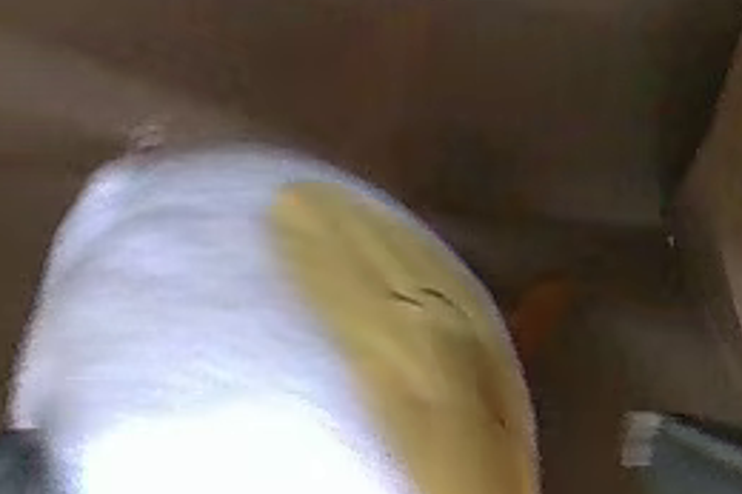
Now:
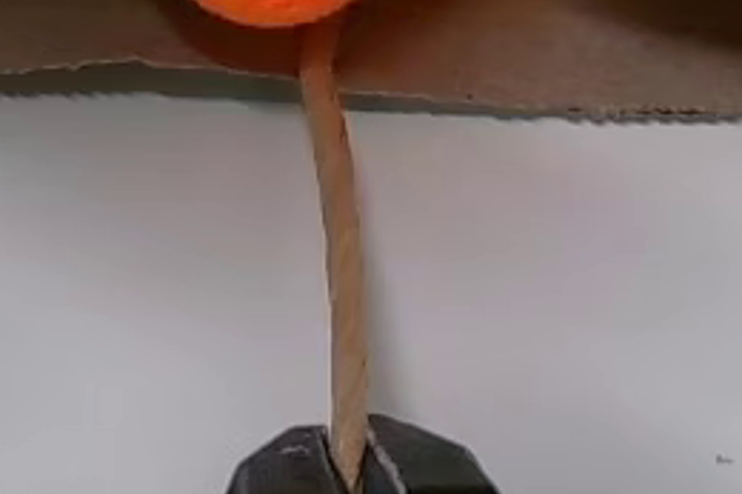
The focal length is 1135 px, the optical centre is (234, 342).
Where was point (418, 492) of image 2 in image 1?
on the gripper
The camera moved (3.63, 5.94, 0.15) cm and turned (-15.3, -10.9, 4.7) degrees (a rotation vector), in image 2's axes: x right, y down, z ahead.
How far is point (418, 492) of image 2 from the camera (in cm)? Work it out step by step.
Match in image 1: it moves with the camera, so can't triangulate
Estimated depth ≈ 7.8 cm
